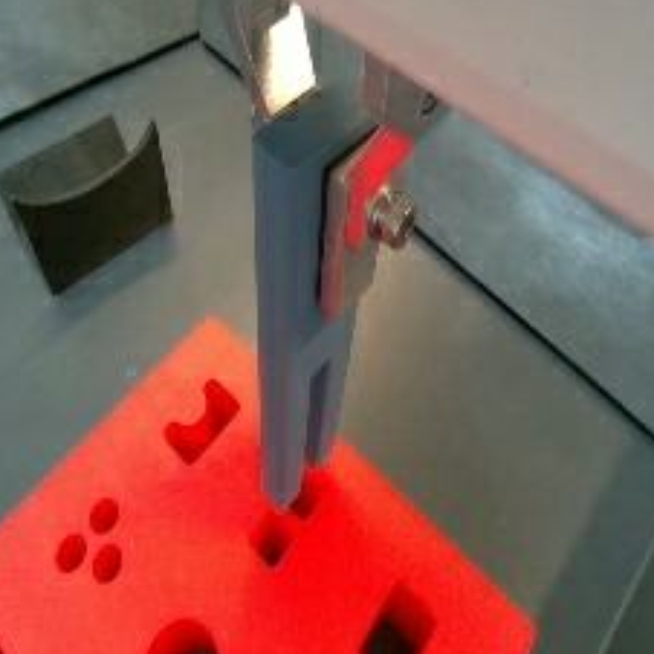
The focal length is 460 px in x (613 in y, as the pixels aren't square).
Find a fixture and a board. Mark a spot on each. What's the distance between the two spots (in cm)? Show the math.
Fixture: at (91, 204), depth: about 36.7 cm
Board: at (247, 606), depth: about 21.8 cm
Difference in the image plane: about 23.2 cm
Depth difference = 36.7 - 21.8 = 14.9 cm
Distance = sqrt(difference in the image plane^2 + depth difference^2) = sqrt(23.2^2 + 14.9^2) = 27.6 cm
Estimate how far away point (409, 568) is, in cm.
22.7
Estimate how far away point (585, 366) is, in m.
0.34
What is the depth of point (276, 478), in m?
0.21
